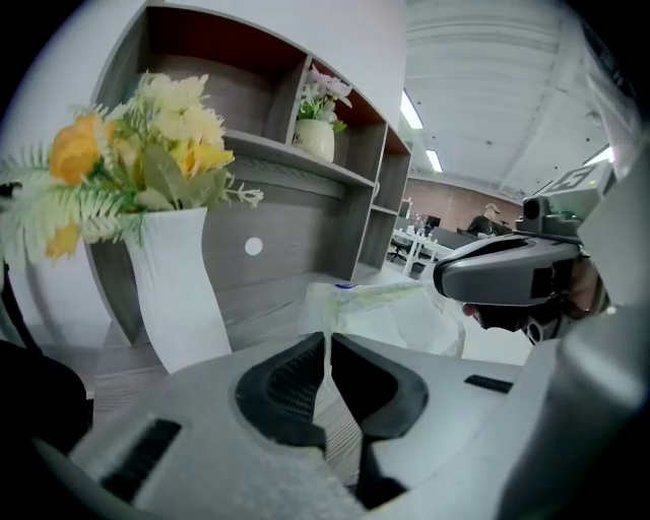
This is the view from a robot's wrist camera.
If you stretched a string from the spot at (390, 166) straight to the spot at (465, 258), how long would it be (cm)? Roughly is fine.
68 centimeters.
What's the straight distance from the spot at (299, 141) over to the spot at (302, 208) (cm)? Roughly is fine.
21 centimeters.
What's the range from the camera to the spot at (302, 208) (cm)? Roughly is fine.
44 centimeters.
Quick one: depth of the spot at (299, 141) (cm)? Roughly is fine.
25 centimeters.
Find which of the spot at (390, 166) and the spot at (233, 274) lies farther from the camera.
The spot at (390, 166).
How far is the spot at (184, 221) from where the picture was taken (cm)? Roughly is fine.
8 centimeters.
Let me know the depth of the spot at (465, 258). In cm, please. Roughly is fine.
9 centimeters.
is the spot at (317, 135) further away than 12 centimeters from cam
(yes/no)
Yes.
